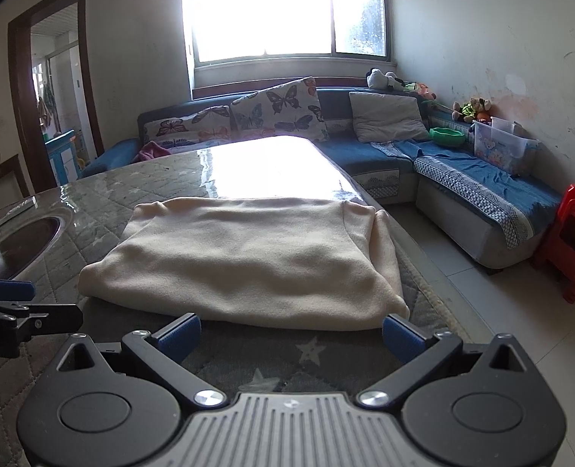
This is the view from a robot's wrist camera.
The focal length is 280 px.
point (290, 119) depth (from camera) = 1.78 metres.
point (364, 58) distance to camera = 2.39 metres.
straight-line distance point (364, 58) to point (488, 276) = 2.40 metres.
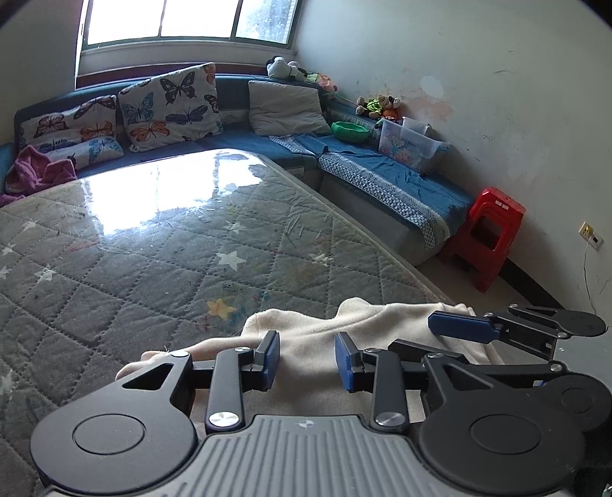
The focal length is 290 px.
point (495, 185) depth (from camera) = 1.42 metres.
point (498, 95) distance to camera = 1.16 metres.
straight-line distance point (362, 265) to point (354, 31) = 2.40 metres.
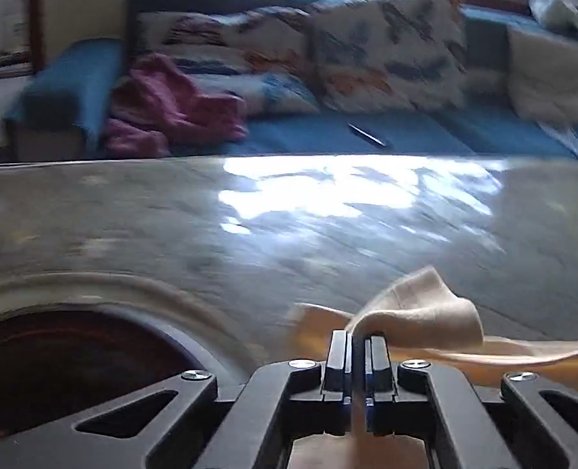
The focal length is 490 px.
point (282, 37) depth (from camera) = 1.56 metres.
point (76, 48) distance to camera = 1.33 metres.
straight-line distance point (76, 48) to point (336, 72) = 0.88 metres.
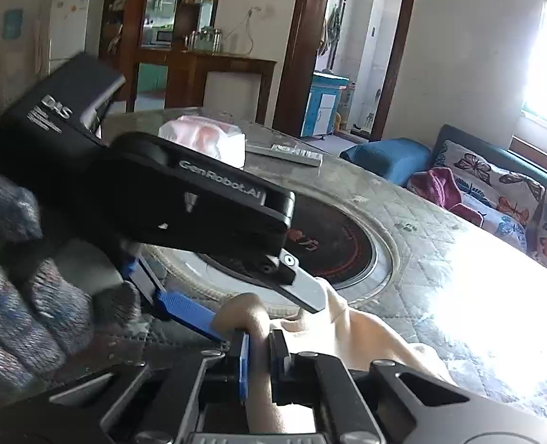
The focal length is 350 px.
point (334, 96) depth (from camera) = 3.10 metres.
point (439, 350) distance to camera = 0.27 metres.
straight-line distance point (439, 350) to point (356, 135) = 3.71 metres.
